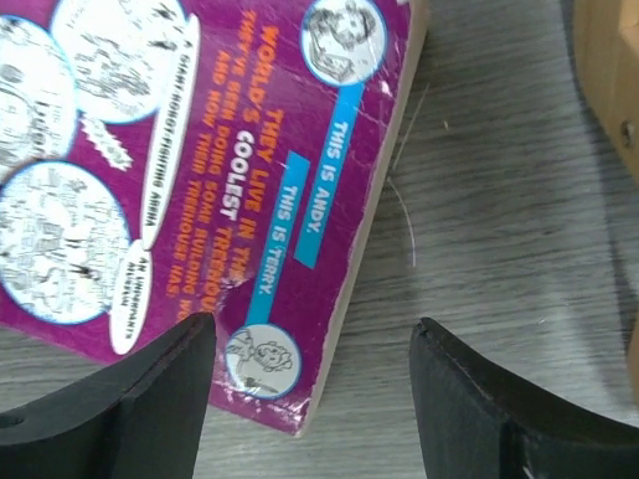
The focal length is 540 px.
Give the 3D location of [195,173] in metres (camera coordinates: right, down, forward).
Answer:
(-0.036, -0.019, 0.156)

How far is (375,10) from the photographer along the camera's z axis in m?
0.136

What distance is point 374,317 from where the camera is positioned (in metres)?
0.175

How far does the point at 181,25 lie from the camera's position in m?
0.152

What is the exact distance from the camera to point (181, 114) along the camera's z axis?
0.507 feet

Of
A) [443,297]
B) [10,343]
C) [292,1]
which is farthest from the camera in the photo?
[10,343]

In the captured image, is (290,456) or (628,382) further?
(290,456)

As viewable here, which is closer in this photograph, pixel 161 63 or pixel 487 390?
pixel 487 390

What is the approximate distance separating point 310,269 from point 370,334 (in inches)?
1.49

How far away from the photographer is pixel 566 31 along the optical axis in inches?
6.26

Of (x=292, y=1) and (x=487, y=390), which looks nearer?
(x=487, y=390)

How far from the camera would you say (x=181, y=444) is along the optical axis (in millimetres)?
114

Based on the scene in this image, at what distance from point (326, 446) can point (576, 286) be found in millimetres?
96

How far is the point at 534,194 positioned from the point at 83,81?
0.455 feet

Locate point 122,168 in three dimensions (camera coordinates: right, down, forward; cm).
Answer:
(-5.9, -2.1, 16.0)

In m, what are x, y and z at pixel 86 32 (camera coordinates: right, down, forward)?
(-0.068, -0.060, 0.158)

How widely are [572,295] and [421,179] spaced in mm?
58

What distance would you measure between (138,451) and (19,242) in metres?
0.111

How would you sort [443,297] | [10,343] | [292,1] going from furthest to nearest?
[10,343]
[443,297]
[292,1]

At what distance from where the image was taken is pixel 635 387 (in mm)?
156

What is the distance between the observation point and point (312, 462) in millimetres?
182

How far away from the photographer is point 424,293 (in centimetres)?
17.1

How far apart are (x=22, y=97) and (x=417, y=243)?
0.425ft
